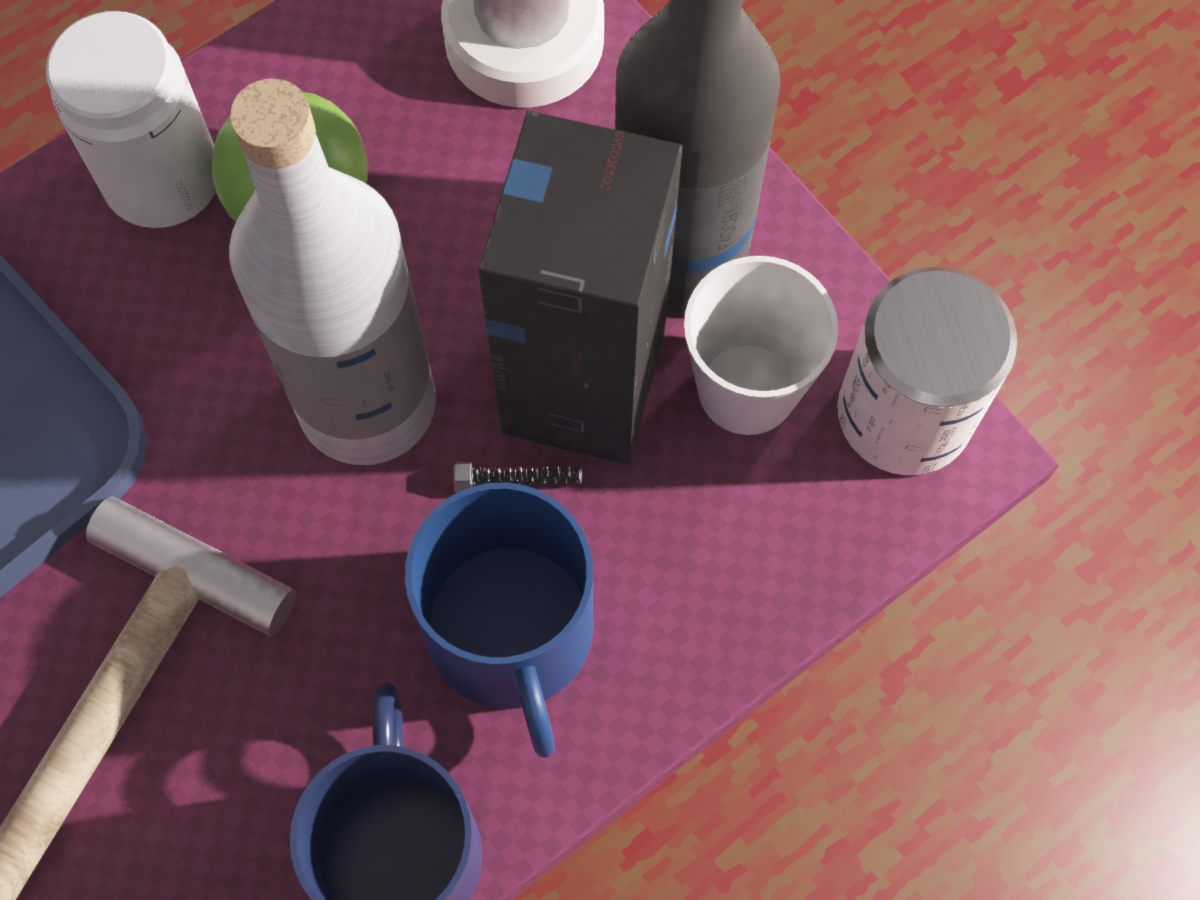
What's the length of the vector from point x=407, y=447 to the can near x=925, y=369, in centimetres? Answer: 28.0
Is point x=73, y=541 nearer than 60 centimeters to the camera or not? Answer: no
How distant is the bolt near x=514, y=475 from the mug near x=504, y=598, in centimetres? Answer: 6.6
